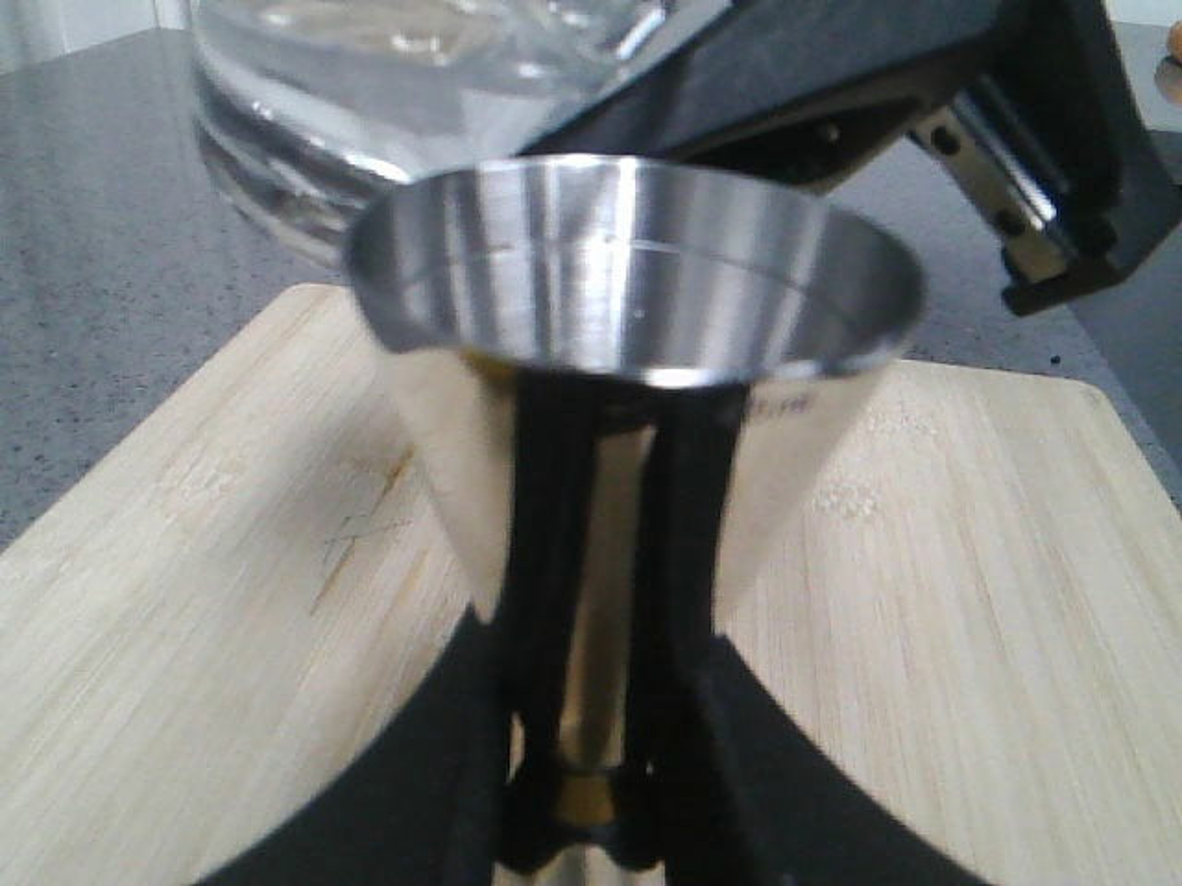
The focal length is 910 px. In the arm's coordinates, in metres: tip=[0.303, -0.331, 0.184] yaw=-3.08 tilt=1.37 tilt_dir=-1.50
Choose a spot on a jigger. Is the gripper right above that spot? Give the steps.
Jigger: at (638, 346)
Spot straight below the gripper: (588, 664)
Offset right in the picture ≈ 0.004 m
Offset up in the picture ≈ 0.011 m
Picture right, in the arm's axes = (cos(yaw), sin(yaw)) = (cos(-3.08), sin(-3.08)) = (-0.998, -0.062)
Picture up, in the arm's axes = (-sin(yaw), cos(yaw)) = (0.062, -0.998)
Move = offset right × picture right + offset up × picture up = 0.004 × (-0.998, -0.062) + 0.011 × (0.062, -0.998) = (-0.003, -0.011) m
New position = tip + move = (0.303, -0.331) + (-0.003, -0.011) = (0.300, -0.342) m
Length of the move = √((-0.003)² + (-0.011)²) = 0.011 m
Lined up (within 0.02 m)? 0.011 < 0.02, so yes
